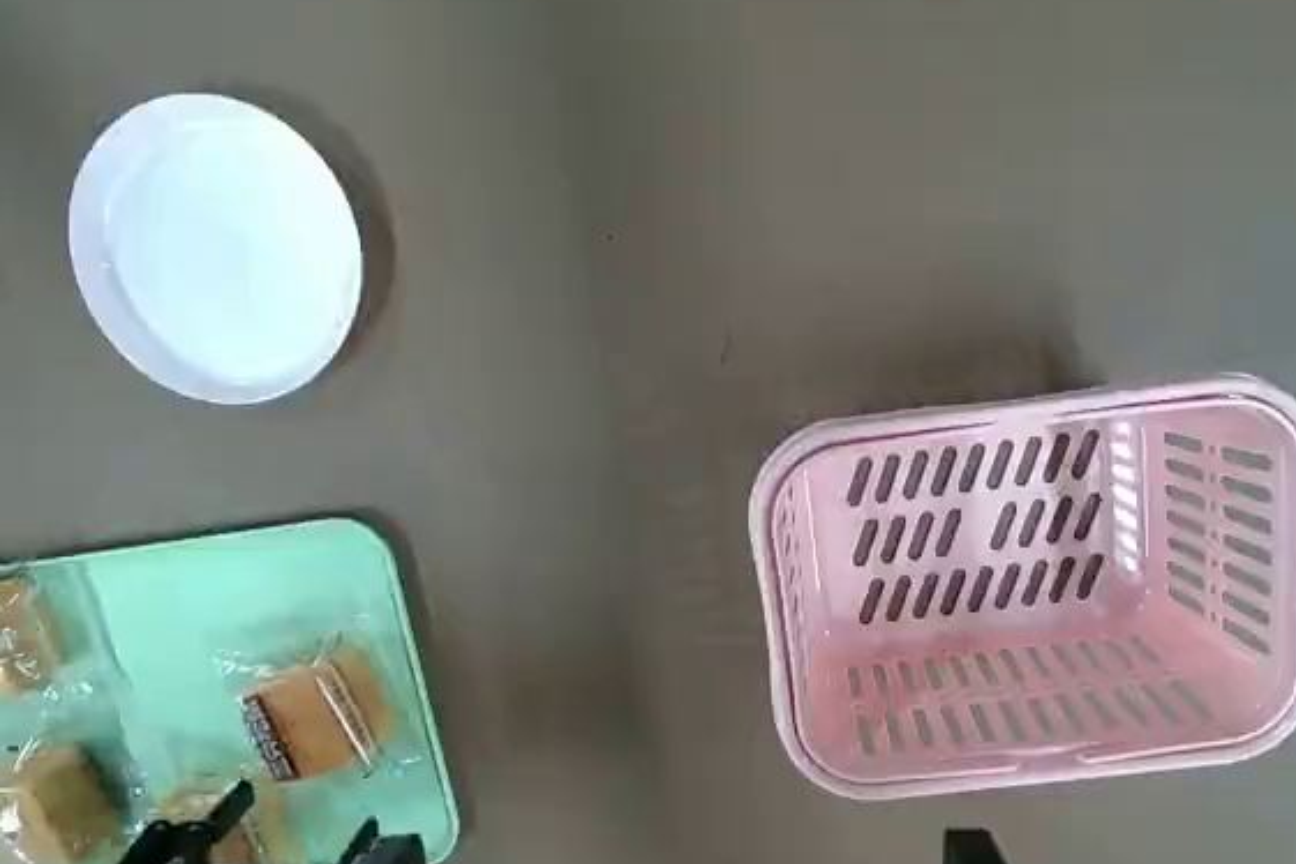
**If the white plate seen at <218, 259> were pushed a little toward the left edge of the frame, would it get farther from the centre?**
yes

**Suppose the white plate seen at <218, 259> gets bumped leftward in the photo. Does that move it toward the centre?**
no

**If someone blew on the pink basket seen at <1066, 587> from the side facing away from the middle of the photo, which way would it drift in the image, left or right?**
left

